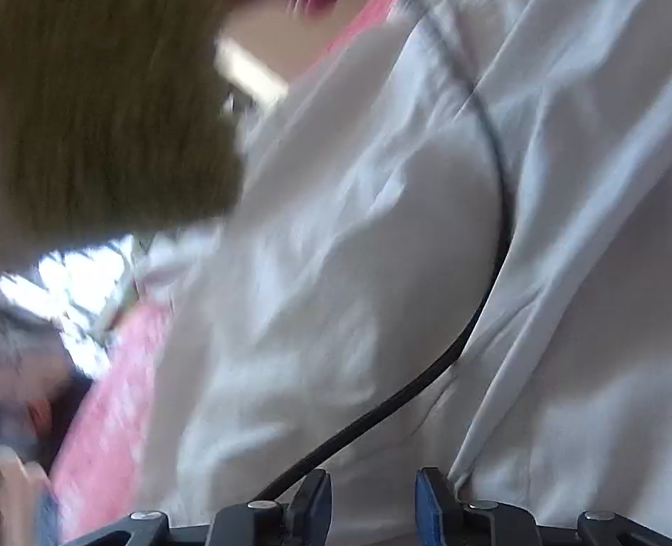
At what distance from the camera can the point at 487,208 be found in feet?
0.583

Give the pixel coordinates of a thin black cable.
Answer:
(500, 163)

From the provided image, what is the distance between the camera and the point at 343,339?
18.1cm

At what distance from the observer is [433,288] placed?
6.82 inches

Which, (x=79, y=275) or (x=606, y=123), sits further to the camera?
(x=79, y=275)

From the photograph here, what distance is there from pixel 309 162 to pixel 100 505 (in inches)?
11.11

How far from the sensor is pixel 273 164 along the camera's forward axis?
1.161 ft

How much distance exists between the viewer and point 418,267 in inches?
6.95

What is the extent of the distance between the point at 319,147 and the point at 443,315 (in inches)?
7.75

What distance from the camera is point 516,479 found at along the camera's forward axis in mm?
121

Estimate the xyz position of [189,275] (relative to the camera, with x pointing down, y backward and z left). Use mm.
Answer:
(0, -360, 101)

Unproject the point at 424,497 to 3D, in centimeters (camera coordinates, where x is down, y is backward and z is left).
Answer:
(4.8, -10.7, -1.9)

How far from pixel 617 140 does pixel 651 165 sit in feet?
0.065

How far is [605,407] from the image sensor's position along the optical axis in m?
0.109

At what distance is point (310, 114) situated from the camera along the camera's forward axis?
13.80 inches

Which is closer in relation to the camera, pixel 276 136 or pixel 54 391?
pixel 276 136

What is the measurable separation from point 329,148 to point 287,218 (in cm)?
5.2

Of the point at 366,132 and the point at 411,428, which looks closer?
the point at 411,428
